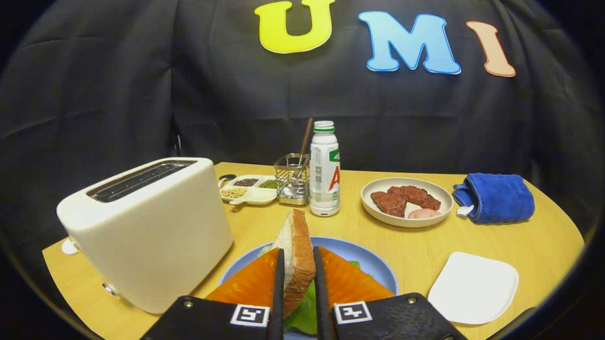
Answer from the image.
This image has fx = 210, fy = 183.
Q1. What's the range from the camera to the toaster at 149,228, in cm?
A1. About 15.2 cm from the camera.

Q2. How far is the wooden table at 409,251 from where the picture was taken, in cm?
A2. 26.3 cm.

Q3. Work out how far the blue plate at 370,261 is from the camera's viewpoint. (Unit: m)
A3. Its depth is about 0.225 m.

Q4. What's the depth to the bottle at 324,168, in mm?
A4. It's roughly 367 mm from the lens.

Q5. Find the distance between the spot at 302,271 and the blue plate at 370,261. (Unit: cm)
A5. The distance is about 16.2 cm.

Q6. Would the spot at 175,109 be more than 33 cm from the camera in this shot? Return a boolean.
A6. True

